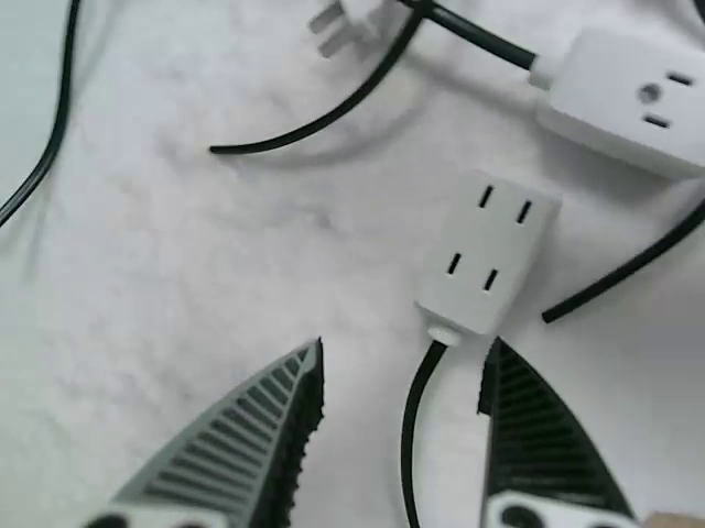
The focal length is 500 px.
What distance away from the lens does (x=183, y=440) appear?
0.088 metres

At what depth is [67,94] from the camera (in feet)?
0.713

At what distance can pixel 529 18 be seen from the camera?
160 mm

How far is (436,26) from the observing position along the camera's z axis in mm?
169

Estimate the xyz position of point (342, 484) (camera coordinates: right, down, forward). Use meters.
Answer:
(-0.005, 0.081, 0.184)

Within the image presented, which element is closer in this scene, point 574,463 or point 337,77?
point 574,463

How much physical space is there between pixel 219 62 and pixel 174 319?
104mm

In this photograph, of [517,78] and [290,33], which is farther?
[290,33]

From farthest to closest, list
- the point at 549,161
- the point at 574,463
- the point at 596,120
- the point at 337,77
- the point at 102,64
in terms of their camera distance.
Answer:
the point at 102,64, the point at 337,77, the point at 549,161, the point at 596,120, the point at 574,463

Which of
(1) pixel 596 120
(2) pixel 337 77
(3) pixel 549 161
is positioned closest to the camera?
(1) pixel 596 120

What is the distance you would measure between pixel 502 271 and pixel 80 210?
17.9 centimetres

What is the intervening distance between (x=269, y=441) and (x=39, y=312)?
0.188 metres

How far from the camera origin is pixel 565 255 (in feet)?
0.517

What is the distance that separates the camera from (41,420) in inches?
8.97

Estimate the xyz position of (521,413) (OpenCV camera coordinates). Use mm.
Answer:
(33, 30, 99)

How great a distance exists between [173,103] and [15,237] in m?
0.102

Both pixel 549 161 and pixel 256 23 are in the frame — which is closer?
pixel 549 161

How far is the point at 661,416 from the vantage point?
15.1 cm

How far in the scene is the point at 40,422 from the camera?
22.8cm

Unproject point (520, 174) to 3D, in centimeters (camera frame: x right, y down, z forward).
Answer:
(5.4, -2.9, 16.1)

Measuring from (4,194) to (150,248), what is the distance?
3.36 inches

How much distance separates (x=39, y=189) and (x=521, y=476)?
232 mm

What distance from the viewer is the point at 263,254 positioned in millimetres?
191
